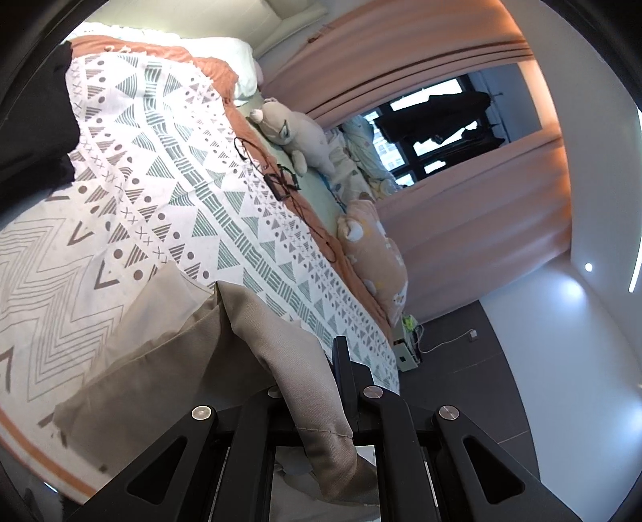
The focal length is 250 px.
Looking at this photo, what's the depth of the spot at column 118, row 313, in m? 0.232 m
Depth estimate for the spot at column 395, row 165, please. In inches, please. 92.4 in
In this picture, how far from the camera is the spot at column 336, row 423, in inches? 2.7 in
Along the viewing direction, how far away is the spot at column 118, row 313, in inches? 9.1 in
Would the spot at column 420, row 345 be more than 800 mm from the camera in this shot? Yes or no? yes
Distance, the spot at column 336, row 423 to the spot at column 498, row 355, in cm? 216.4 cm
